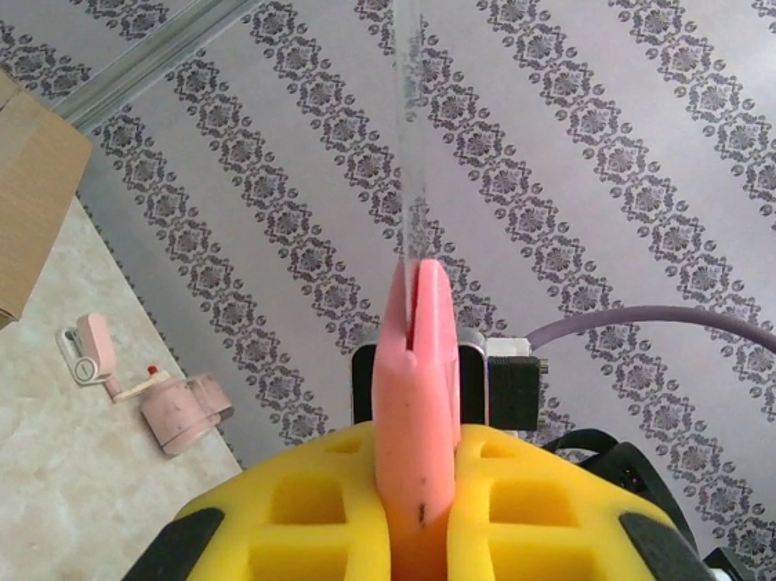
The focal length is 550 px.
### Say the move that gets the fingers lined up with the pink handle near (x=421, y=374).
Right by 0 cm; up by 3 cm

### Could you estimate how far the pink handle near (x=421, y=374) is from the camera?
Around 6 cm

